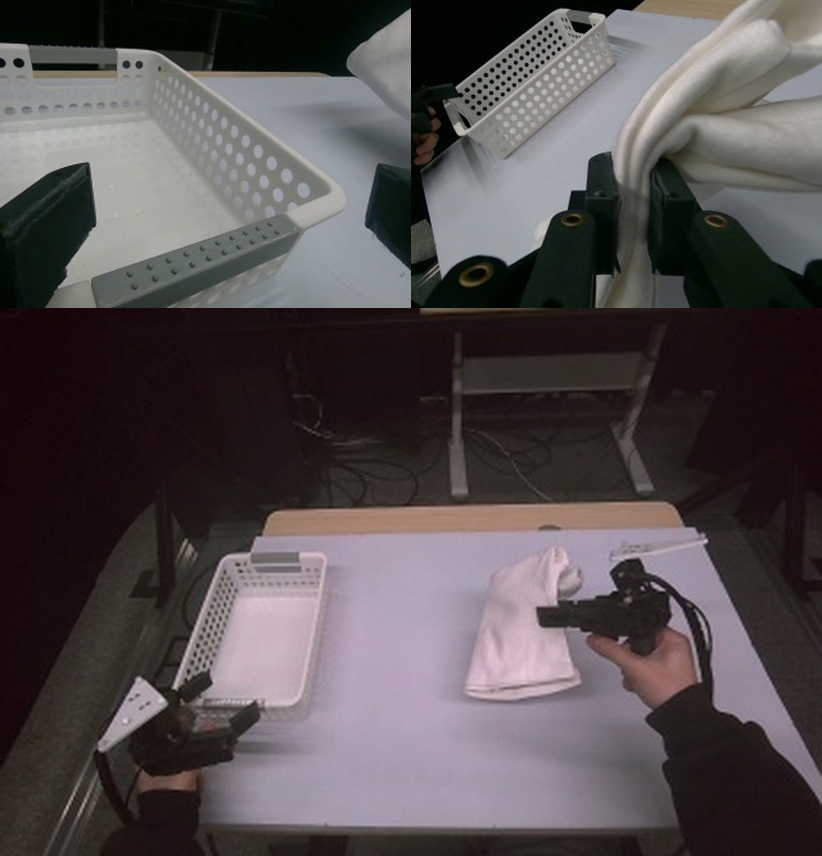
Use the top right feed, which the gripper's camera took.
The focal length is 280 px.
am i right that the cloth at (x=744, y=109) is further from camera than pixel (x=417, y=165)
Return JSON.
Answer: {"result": false}
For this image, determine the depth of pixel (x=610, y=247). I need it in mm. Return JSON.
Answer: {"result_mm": 79}
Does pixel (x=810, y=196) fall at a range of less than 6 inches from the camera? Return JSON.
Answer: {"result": false}
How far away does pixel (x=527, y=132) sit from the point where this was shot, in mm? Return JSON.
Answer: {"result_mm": 407}
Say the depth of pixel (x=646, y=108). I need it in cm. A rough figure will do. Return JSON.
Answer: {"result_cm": 9}
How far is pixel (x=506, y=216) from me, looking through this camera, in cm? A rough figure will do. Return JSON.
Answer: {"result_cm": 34}
